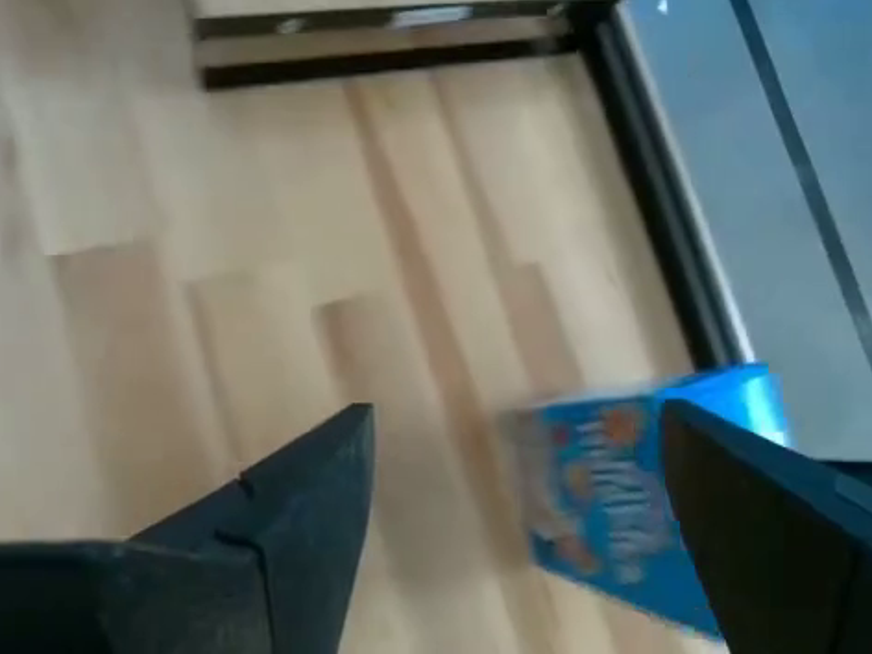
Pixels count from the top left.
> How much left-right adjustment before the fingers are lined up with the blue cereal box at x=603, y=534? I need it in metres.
right 0.038 m
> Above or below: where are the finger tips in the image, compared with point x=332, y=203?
below
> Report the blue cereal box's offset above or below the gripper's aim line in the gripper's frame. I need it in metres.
down 0.092 m
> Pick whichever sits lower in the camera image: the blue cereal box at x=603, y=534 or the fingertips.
the blue cereal box at x=603, y=534
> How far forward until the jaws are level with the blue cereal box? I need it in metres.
0.079 m
